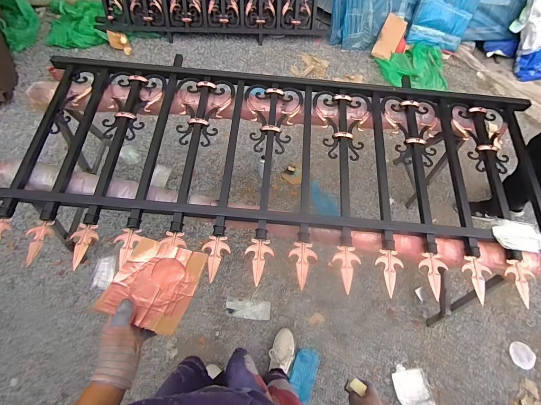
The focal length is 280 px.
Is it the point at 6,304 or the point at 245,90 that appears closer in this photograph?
the point at 245,90

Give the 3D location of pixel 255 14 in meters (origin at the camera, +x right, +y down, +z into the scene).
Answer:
(-0.106, -1.336, 2.021)

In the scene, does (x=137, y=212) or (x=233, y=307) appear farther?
(x=233, y=307)

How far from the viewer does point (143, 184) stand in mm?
894

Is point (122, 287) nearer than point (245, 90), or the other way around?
point (122, 287)

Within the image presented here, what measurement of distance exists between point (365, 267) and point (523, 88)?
1.792 metres

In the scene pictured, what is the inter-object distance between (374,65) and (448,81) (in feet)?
1.936

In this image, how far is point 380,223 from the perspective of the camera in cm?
88.6

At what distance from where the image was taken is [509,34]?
2075 mm

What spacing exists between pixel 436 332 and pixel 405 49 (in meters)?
1.866

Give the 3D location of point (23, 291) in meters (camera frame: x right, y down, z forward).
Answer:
(-1.096, 0.397, 1.263)

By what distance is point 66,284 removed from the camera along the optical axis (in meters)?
1.292

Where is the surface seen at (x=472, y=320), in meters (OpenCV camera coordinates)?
(0.986, 0.576, 1.390)

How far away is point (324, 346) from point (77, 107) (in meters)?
1.408

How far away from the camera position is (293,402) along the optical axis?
0.574 m

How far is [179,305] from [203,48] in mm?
2047

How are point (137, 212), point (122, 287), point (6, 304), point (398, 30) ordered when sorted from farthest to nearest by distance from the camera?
point (398, 30), point (6, 304), point (137, 212), point (122, 287)

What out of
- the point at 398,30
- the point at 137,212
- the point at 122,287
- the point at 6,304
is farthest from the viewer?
the point at 398,30

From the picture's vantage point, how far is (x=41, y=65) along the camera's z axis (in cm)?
181.4

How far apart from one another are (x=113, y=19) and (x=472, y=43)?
2.640 m

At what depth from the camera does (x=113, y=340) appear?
1.452ft

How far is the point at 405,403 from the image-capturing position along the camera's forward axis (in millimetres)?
1233

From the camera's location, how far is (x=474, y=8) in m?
2.005
